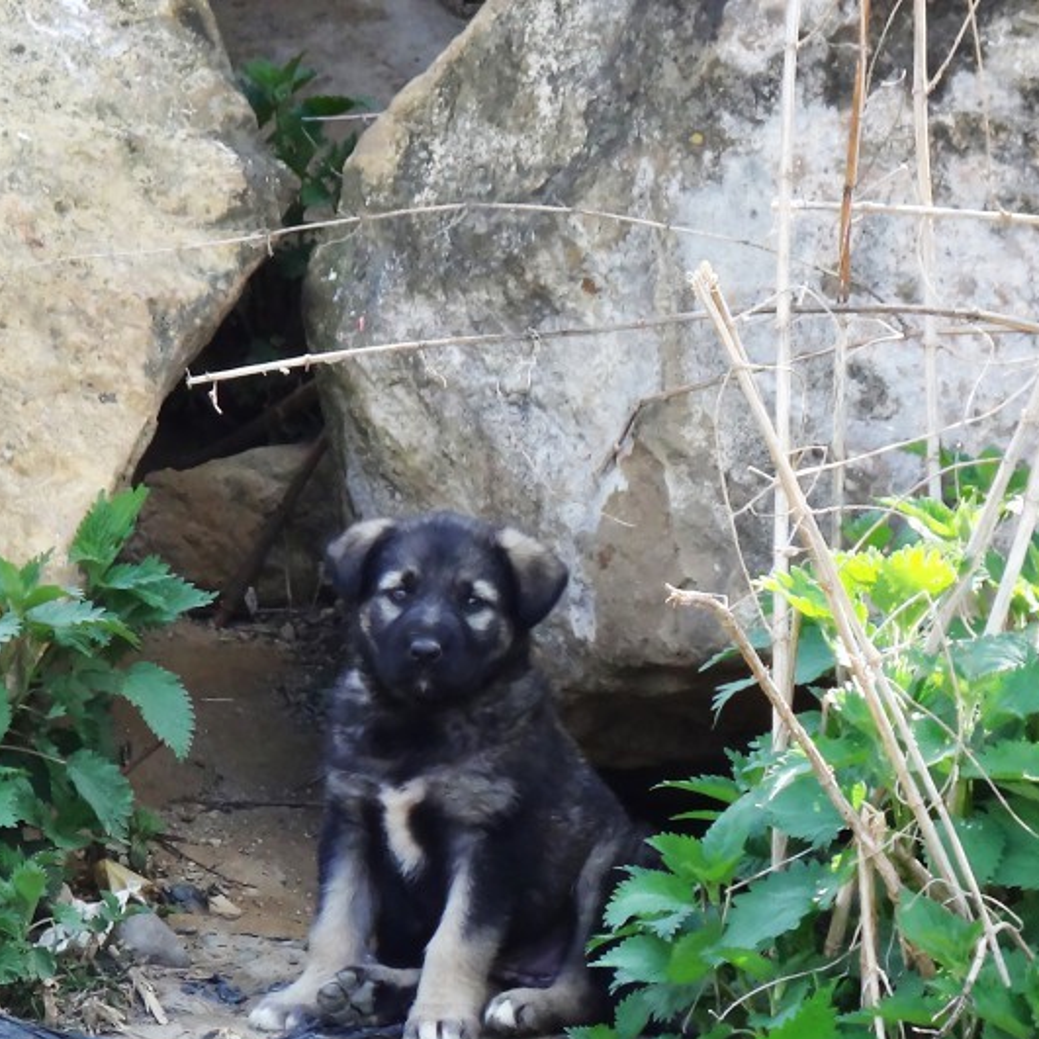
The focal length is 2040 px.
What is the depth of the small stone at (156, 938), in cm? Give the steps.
Endpoints: (129, 914), (182, 967)
Real size ≈ 22.9 cm
Size in pixels = √((182 − 129)² + (967 − 914)²) = 75 px
Distance = focal length × real size ÷ size in pixels = 2040 × 22.9 ÷ 75 = 622.9 cm
